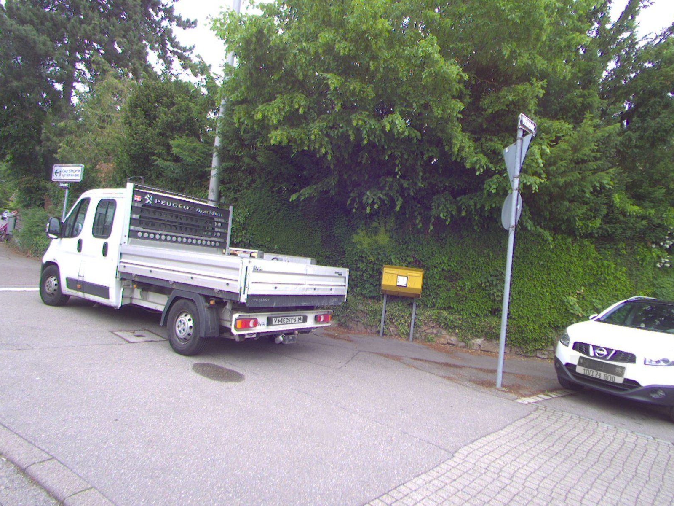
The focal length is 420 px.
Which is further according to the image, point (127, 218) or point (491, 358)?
point (491, 358)

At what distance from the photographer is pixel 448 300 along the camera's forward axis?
345 inches

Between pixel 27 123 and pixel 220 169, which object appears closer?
pixel 220 169

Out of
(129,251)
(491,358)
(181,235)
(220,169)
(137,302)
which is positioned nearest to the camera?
(129,251)

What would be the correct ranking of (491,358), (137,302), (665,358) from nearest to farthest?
1. (665,358)
2. (137,302)
3. (491,358)

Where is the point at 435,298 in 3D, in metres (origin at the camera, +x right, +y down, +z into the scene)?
(2.13, 0.95, 8.84)

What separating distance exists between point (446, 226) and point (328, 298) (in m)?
3.87

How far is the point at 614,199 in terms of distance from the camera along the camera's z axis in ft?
27.2

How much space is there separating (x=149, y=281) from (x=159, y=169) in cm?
601

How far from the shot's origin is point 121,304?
6.77m

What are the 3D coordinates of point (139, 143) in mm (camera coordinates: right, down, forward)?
(-4910, -2606, 10751)

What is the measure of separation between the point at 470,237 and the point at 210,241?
529 cm

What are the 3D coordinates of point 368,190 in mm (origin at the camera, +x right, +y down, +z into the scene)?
(653, -1201, 8407)

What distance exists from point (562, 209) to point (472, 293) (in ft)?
7.92

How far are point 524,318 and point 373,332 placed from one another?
3.24 meters

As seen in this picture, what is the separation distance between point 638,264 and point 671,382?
5.12 meters

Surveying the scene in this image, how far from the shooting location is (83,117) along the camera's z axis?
1550 centimetres

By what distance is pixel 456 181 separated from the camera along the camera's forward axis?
808cm

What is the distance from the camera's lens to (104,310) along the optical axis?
8085 mm

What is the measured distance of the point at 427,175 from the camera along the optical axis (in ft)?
26.8

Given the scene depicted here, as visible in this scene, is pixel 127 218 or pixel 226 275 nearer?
pixel 226 275

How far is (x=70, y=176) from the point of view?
44.2ft

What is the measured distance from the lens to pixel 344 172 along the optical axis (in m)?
7.99
